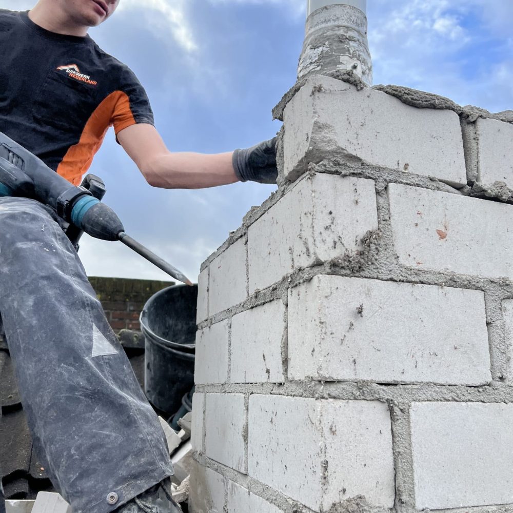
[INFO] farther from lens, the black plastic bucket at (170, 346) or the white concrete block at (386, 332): the black plastic bucket
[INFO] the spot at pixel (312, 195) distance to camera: 76.3 centimeters
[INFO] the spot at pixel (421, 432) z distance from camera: 75.3 centimeters
